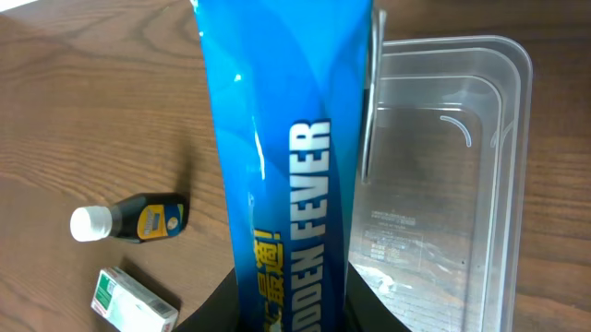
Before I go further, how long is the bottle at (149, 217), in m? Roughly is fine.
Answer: approximately 0.11 meters
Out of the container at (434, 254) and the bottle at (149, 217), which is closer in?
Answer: the container
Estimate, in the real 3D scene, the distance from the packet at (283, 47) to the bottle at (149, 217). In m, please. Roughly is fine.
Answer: approximately 0.30 meters
